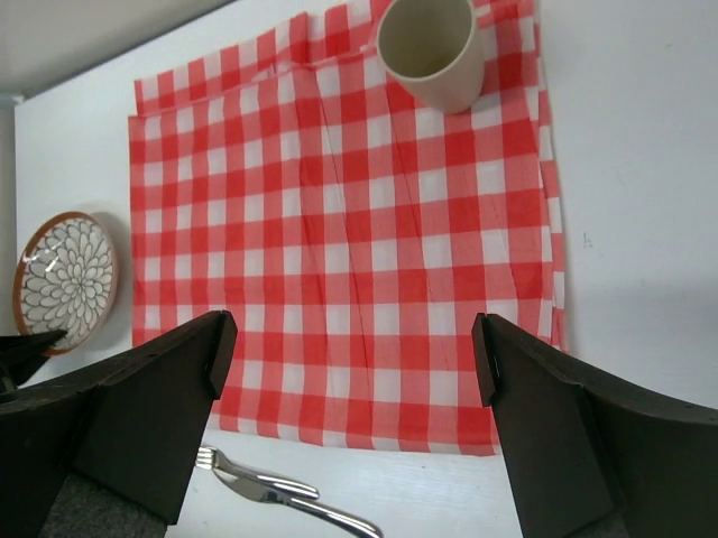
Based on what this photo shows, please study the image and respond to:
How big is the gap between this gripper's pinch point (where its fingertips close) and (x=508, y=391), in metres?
0.06

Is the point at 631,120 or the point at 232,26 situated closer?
the point at 631,120

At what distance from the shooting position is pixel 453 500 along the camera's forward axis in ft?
1.34

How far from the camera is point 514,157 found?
0.39 metres

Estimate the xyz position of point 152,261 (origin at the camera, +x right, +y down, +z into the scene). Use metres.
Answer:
(-0.290, -0.005, 0.586)

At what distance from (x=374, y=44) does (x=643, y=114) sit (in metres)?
0.26

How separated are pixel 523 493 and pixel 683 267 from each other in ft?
1.03

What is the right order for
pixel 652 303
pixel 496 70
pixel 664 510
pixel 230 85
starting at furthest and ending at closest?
pixel 230 85
pixel 496 70
pixel 652 303
pixel 664 510

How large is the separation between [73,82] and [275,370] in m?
0.58

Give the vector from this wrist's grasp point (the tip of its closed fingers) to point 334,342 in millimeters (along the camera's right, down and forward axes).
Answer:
(-30, 61, 312)

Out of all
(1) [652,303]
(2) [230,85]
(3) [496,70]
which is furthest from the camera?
(2) [230,85]

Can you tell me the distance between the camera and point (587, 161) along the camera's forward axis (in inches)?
14.65

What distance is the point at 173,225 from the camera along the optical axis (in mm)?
574

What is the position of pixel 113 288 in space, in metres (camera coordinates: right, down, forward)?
(-0.350, 0.031, 0.599)

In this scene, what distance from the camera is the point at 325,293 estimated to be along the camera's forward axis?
46.9cm

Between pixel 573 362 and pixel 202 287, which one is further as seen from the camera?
pixel 202 287

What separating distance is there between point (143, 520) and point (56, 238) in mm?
714

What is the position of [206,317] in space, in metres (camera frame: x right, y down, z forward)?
(-0.051, 0.016, 0.138)

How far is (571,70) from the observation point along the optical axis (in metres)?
0.38

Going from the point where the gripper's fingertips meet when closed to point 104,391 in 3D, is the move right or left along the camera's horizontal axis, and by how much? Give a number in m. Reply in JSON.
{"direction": "left", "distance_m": 0.045}

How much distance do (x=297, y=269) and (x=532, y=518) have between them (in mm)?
403

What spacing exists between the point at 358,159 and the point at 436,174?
3.46 inches

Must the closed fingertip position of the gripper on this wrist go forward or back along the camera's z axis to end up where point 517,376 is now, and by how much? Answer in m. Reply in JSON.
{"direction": "back", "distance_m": 0.037}

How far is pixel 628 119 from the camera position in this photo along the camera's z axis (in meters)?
0.36

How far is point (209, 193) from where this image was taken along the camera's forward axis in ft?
1.80

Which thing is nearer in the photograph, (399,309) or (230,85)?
(399,309)

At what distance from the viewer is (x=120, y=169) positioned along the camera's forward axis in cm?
63.1
